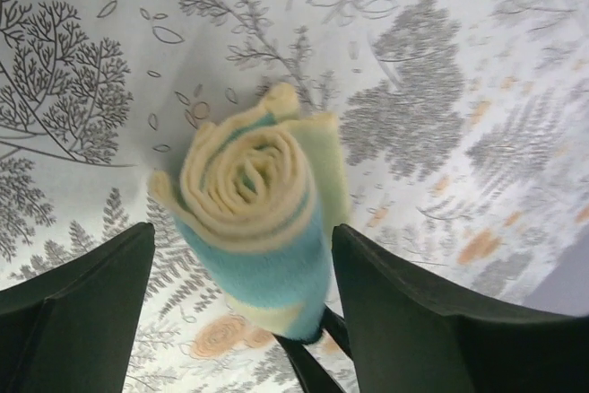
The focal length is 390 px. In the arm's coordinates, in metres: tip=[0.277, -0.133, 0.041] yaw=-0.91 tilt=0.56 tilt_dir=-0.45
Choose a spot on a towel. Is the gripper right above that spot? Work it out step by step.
Towel: pixel (256, 202)
Where the gripper would land: (242, 232)
Gap right in the image ≈ 0.004 m
Gap up in the image ≈ 0.016 m
Image right, in the arm's axes = (cos(yaw), sin(yaw)) = (cos(-0.91), sin(-0.91)) = (0.614, -0.790)
Image up, in the arm's axes = (-sin(yaw), cos(yaw)) = (0.790, 0.614)
Move = gap right × image right + gap up × image up = 0.004 × (0.614, -0.790) + 0.016 × (0.790, 0.614) = (0.015, 0.007) m
Target = tip + move = (0.277, -0.133) + (0.015, 0.007) = (0.292, -0.126) m
Distance to move = √(0.015² + 0.007²) = 0.017 m
Lined up (within 0.02 m)? 0.017 < 0.02, so yes
